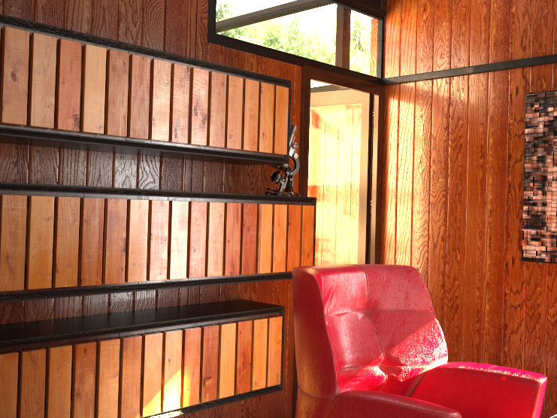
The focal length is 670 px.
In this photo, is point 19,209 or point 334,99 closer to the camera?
point 19,209

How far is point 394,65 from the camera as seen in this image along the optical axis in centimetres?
407

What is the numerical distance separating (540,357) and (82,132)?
2.50 meters

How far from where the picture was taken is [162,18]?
9.72 feet

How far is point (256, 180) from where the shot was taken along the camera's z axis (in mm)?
3382

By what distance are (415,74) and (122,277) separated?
2.28 metres

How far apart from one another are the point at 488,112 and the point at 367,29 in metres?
0.93

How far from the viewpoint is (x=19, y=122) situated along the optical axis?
2.20 m

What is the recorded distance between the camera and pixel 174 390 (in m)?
2.66

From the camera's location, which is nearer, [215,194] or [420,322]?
[420,322]

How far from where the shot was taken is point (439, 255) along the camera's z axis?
3.82m

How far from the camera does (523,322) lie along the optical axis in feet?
11.3

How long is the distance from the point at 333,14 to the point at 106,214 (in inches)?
79.2

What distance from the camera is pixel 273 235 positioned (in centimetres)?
303

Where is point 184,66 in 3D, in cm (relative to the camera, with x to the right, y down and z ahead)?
(-37, -57, 266)

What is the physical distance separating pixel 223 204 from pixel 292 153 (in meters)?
0.59

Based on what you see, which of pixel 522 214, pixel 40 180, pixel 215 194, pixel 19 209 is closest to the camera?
pixel 19 209

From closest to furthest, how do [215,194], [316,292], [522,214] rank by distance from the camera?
[316,292] → [215,194] → [522,214]

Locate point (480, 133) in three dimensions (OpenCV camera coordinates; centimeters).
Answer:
(112, -42, 365)

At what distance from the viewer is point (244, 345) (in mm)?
2917

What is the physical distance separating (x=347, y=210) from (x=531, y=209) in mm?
1195

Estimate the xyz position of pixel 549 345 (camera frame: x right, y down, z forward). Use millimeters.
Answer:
(1378, 695, 3360)

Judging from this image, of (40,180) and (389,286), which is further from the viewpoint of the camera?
(40,180)
